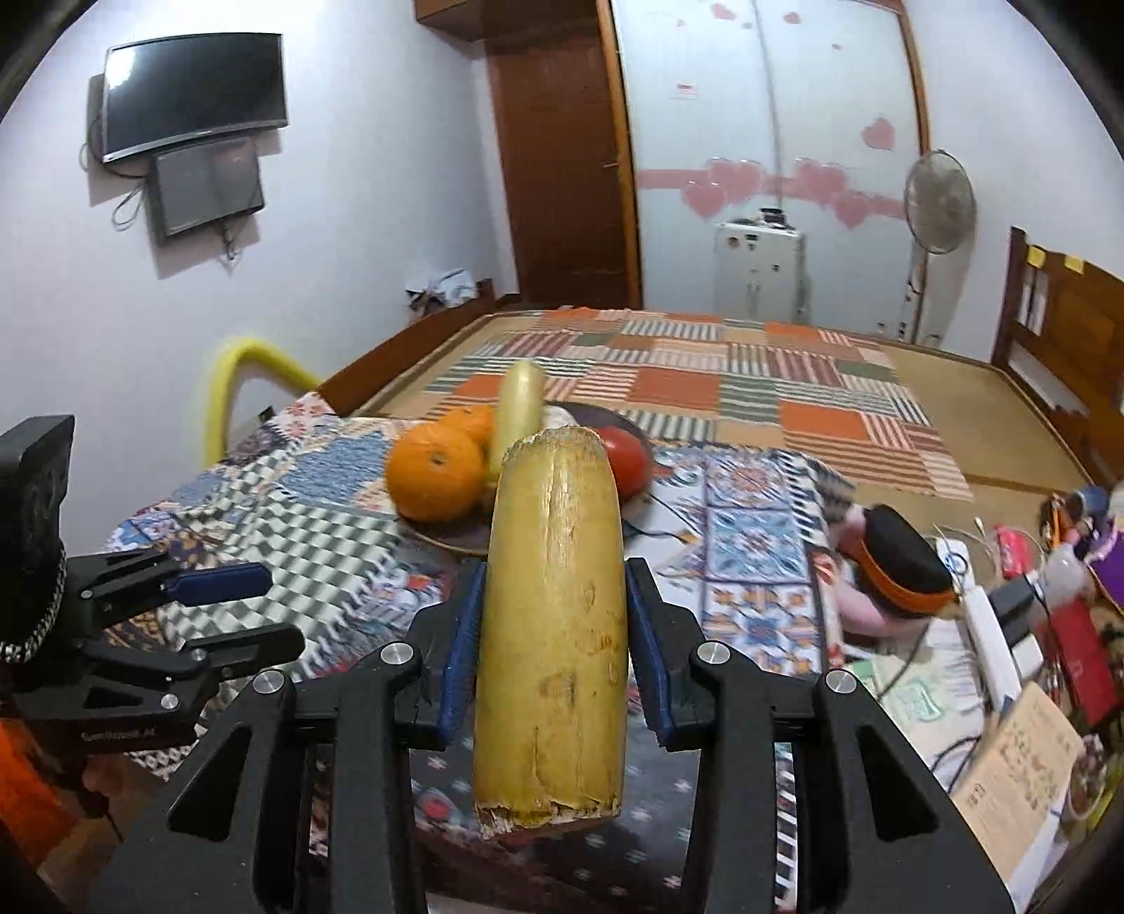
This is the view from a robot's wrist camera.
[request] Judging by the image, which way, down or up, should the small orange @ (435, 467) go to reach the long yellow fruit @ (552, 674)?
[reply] Down
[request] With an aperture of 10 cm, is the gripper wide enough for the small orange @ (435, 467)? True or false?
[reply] True
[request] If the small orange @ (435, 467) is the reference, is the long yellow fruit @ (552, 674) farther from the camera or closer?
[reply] Closer
